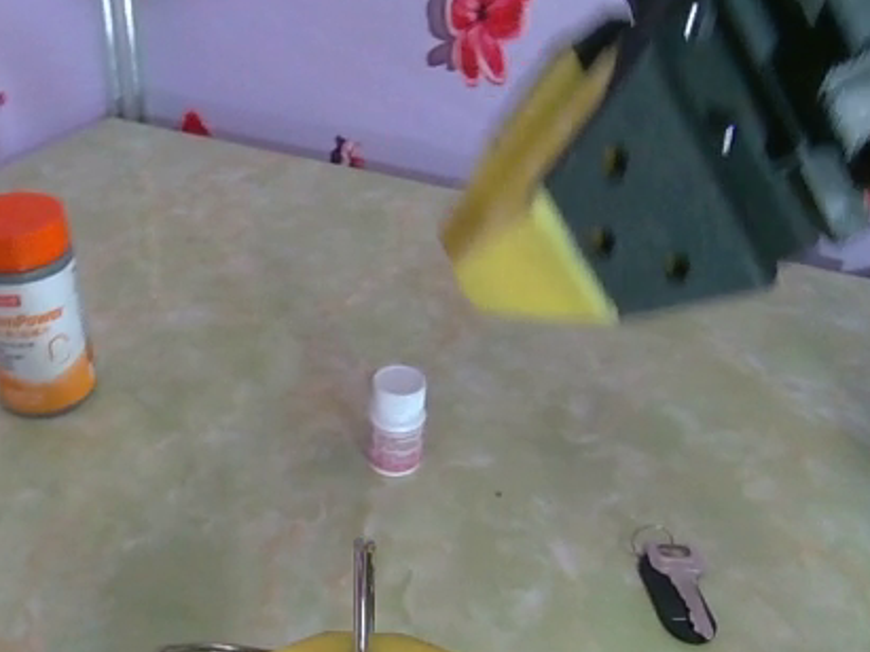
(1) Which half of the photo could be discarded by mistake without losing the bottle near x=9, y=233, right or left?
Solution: right
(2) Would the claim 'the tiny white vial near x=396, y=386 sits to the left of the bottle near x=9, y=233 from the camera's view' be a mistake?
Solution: yes
